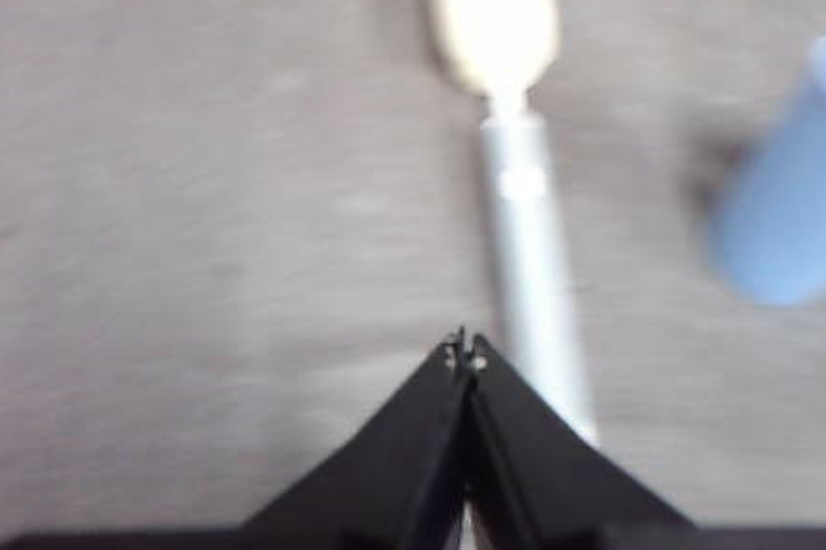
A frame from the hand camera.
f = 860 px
Operator: For alignment with the brush handle located at (532,264), would you move the gripper left or right?
Robot: Right.
Operator: Along the direction of approach, how far does the brush handle located at (532,264) lie ahead of the tips (cm)?
Robot: ~18.6 centimeters.
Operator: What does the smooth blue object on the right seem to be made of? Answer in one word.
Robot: Plastic
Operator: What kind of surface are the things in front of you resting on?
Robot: A flat greyish-brown surface
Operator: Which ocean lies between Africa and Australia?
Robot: The Indian Ocean lies between Africa and Australia.
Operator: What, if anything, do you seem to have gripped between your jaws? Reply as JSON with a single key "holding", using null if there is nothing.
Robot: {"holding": null}
